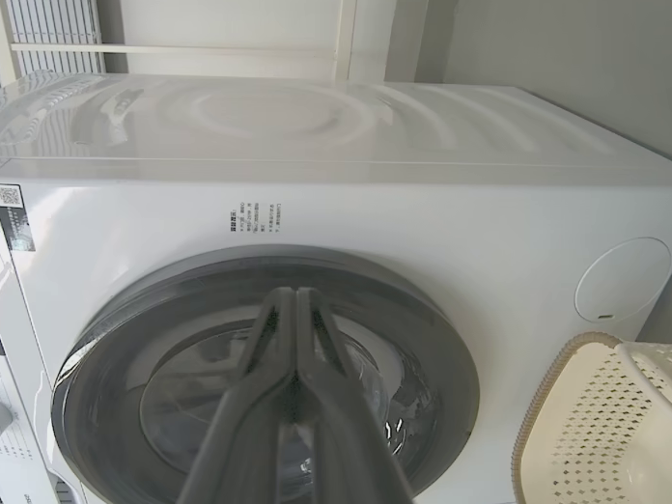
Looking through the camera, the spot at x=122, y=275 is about 17.0 inches away.
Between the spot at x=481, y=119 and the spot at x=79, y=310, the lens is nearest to the spot at x=79, y=310.
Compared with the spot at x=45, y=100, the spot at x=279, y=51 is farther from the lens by 28.6 inches.
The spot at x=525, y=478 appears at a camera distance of 24.6 inches.
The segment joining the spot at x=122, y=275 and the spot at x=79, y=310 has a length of 2.4 inches.
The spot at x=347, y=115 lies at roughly 25.0 inches from the camera.
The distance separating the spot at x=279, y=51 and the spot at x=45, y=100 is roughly 32.8 inches.
